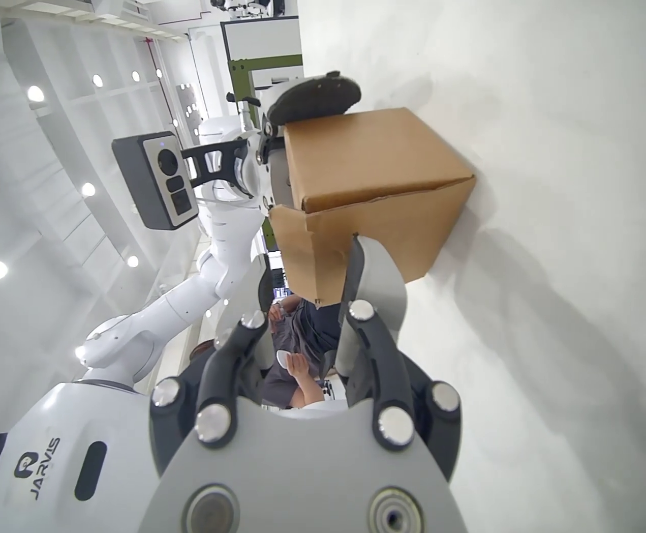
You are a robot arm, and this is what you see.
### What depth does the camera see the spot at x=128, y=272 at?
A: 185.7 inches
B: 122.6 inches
A

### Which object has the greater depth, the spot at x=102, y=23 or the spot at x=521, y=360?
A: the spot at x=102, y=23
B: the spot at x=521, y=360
A

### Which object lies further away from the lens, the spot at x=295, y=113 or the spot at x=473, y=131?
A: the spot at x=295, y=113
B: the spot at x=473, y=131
A

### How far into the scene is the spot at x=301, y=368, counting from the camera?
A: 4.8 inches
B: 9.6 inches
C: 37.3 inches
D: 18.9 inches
C

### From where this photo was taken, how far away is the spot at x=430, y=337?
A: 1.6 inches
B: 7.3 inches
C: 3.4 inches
B

